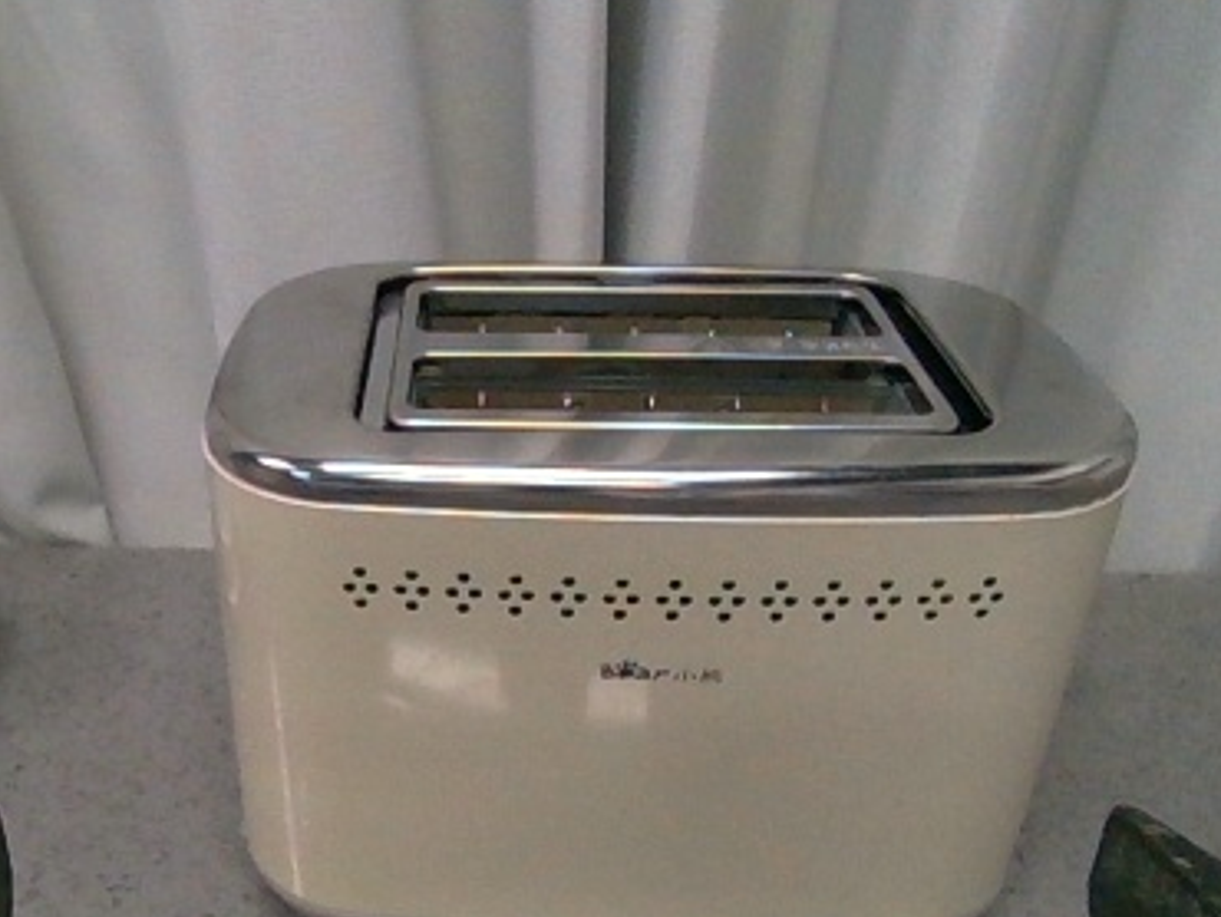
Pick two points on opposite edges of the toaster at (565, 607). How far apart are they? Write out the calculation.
True size ~ 23.1 cm
Edges: (223, 602), (1084, 616)
Apparent size = sqrt((1084 - 223)**2 + (616 - 602)**2) = 861 px
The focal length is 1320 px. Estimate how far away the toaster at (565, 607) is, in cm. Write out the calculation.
Depth = focal length * true size / apparent size = 1320 * 23.1 / 861 = 35.4 cm
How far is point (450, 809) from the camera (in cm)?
37.8
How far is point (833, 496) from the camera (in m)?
0.325
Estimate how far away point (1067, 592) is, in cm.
34.3
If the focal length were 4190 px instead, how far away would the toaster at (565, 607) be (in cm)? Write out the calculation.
Depth = focal length * true size / apparent size = 4190 * 23.1 / 861 = 112.4 cm
